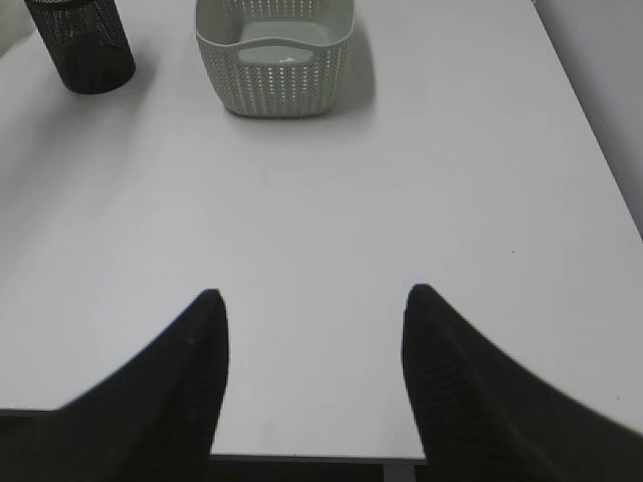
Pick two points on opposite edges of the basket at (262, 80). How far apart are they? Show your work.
True size ≈ 13.0 cm
Edges: (203, 58), (349, 58)
Apparent size = 349 − 203 = 146 px
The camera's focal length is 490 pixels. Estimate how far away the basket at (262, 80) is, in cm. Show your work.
Distance = focal length × true size ÷ apparent size = 490 × 13.0 ÷ 146 = 43.6 cm
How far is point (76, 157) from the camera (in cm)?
45.4
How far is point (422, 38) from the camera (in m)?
0.572
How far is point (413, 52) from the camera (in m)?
0.556
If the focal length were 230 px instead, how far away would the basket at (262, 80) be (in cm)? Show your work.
Distance = focal length × true size ÷ apparent size = 230 × 13.0 ÷ 146 = 20.5 cm
